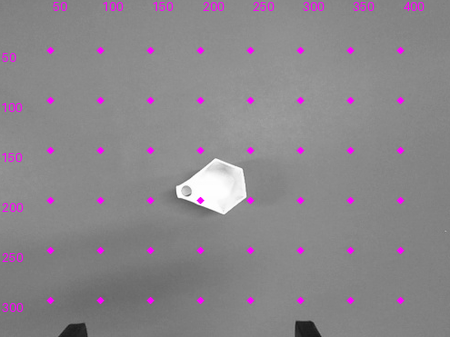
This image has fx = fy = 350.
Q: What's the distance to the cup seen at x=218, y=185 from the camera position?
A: 61.3 cm
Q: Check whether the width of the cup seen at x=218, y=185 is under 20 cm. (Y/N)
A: Y
